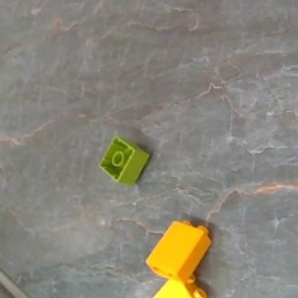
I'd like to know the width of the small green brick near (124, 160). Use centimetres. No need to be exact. 4 centimetres.
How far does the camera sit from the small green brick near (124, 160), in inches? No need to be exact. 17 inches.
